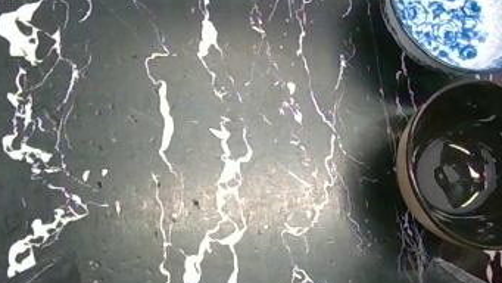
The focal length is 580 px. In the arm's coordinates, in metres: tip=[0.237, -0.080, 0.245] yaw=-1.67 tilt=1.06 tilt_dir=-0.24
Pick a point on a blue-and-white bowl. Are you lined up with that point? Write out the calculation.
Blue-and-white bowl: at (464, 2)
Going straight down, the gripper lands at: (167, 279)
Error right in the picture ≈ 0.216 m
Error up in the picture ≈ 0.211 m
Picture right, in the arm's axes = (cos(yaw), sin(yaw)) = (cos(-1.67), sin(-1.67)) = (-0.099, -0.995)
Picture up, in the arm's axes = (-sin(yaw), cos(yaw)) = (0.995, -0.099)
Move = error right × picture right + error up × picture up = 0.216 × (-0.099, -0.995) + 0.211 × (0.995, -0.099) = (0.189, -0.236) m
Goal = tip + move = (0.237, -0.080) + (0.189, -0.236) = (0.426, -0.316) m
Length of the move = √(0.189² + (-0.236)²) = 0.302 m
Lined up (within 0.02 m)? 0.302 ≥ 0.02, so no
